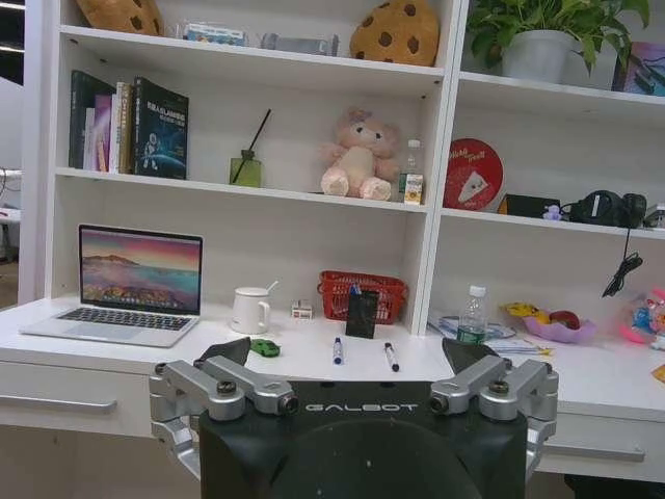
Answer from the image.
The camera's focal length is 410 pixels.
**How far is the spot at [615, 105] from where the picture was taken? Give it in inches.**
About 42.9 in from the camera.

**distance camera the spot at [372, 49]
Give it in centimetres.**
The depth is 112.5 cm.

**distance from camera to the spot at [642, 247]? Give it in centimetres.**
Somewhere near 129.3 cm.

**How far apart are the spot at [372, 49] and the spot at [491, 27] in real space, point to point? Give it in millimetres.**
Close to 329 mm.

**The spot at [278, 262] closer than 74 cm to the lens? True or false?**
false

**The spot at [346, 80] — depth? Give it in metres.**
I'd estimate 1.118 m.

